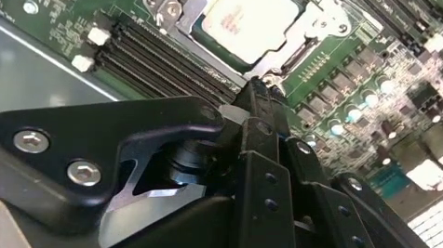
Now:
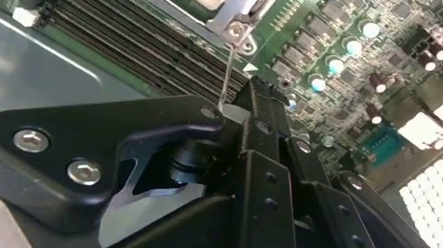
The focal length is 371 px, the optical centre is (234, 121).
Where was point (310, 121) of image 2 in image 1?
[326, 158]
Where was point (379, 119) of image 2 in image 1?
[388, 160]
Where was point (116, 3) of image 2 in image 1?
[163, 52]
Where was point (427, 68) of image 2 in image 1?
[434, 120]
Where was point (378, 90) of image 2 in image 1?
[389, 137]
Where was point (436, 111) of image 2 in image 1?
[440, 159]
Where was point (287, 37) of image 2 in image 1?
[312, 87]
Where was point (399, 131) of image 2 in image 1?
[405, 172]
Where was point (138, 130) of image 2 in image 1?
on the gripper
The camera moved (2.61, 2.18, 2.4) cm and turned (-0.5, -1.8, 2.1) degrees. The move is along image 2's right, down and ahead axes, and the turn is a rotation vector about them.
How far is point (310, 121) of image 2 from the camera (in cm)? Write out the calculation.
Same point in image 1: (326, 158)
Lens distortion: small
Without the rotation = (326, 158) rotated by (0.5, 1.8, -2.1) degrees = (340, 151)
Disparity in x = 340 - 310 = 30 px
Pixels from centre = 340 - 234 = 106 px
Depth = (focal length * move right - pixels from centre * move ahead) / disparity = (371 * 2.61 - 106 * 2.4) / 30 = (968.31 - 254.4) / 30 = 713.91 / 30 = 23.8 cm
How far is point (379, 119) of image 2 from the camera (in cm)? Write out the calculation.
Same point in image 1: (388, 160)
Lens distortion: small
Without the rotation = (388, 160) rotated by (0.5, 1.8, -2.1) degrees = (403, 151)
Disparity in y = 151 - 119 = 32 px
Pixels from centre = 151 - 121 = 30 px
Depth = (focal length * move down - pixels from centre * move ahead) / disparity = (371 * 2.18 - 30 * 2.4) / 32 = (808.78 - 72) / 32 = 736.78 / 32 = 23.0 cm
